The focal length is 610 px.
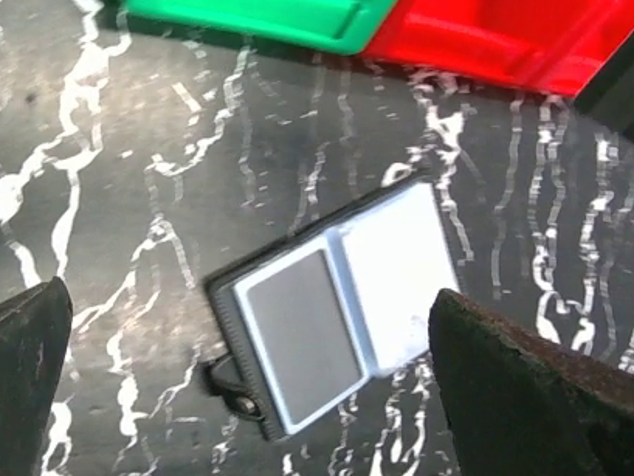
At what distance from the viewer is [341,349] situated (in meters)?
0.350

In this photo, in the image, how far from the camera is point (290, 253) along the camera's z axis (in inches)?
12.79

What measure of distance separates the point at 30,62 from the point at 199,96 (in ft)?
0.264

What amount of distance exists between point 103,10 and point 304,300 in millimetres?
177

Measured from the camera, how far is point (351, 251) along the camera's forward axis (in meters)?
0.343

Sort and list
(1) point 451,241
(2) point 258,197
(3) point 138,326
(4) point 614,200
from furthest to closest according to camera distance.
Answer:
(4) point 614,200 > (1) point 451,241 > (2) point 258,197 > (3) point 138,326

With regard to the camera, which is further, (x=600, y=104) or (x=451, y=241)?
(x=451, y=241)

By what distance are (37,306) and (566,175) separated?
0.409 m

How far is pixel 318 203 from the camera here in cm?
34.2

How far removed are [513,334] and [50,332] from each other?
97mm

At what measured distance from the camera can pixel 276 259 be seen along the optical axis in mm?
321

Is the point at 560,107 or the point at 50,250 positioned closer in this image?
the point at 50,250

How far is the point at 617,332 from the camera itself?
0.507m

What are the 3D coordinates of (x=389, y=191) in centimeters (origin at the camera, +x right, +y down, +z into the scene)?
(4.3, -2.8, 36.7)

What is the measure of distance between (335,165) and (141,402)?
16.4 centimetres

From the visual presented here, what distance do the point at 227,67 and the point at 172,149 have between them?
0.051 metres

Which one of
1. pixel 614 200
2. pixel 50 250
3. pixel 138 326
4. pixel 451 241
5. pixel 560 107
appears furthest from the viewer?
pixel 614 200

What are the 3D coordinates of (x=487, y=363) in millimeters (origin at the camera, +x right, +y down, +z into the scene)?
(31, 23, 116)

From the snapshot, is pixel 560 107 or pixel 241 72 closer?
pixel 241 72

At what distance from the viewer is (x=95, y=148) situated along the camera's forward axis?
27.2cm

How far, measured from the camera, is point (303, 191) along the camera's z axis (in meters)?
0.335

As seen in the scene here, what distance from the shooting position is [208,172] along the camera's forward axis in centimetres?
30.4

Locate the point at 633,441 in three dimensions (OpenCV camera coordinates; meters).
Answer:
(0.036, 0.023, 0.073)
